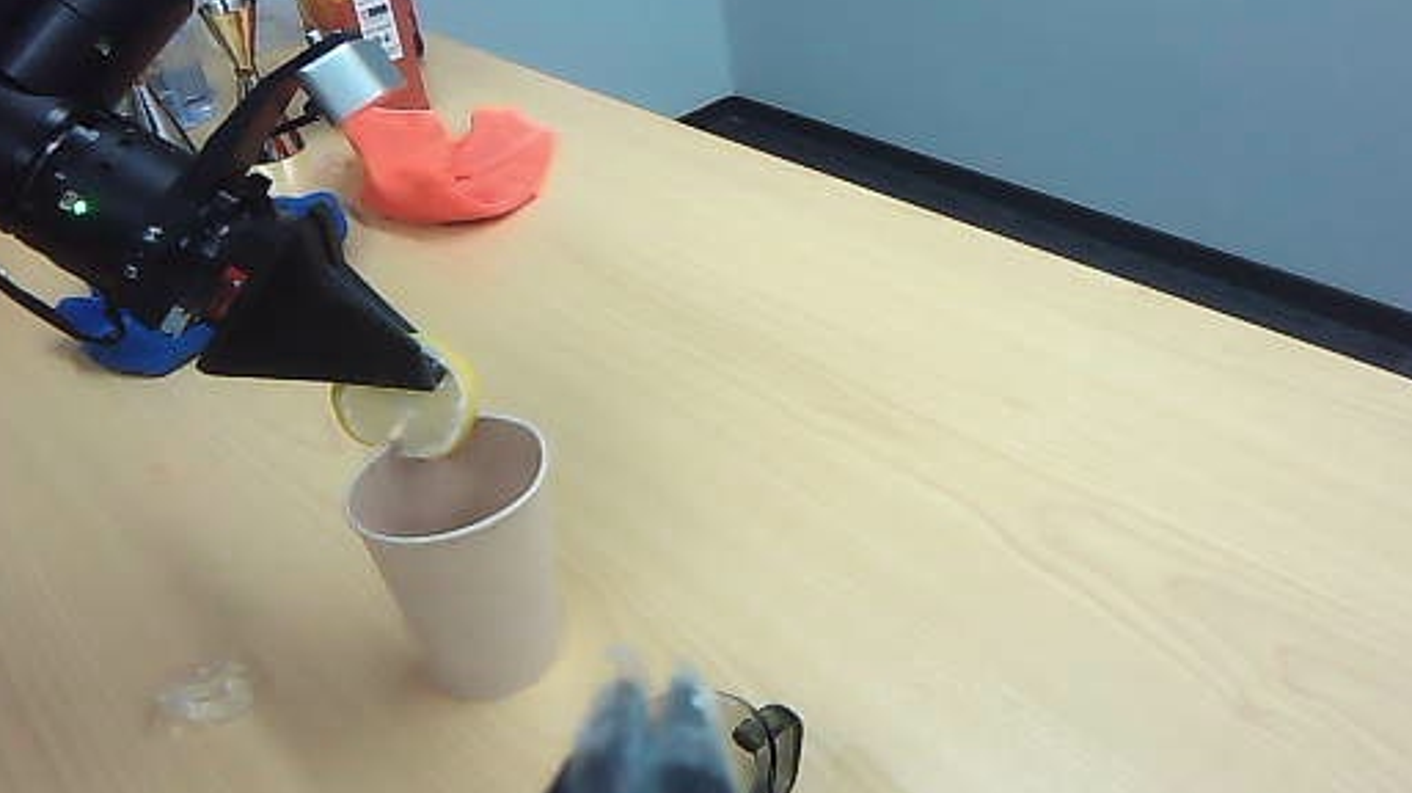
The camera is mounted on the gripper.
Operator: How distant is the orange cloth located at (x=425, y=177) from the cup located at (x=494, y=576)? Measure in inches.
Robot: 17.4 in
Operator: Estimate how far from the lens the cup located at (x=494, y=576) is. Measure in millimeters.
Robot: 468 mm
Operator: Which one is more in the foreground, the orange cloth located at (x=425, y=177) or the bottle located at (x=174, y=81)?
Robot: The orange cloth
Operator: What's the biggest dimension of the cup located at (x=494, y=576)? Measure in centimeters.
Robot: 9.6 cm
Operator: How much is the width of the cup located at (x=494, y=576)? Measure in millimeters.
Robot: 62 mm
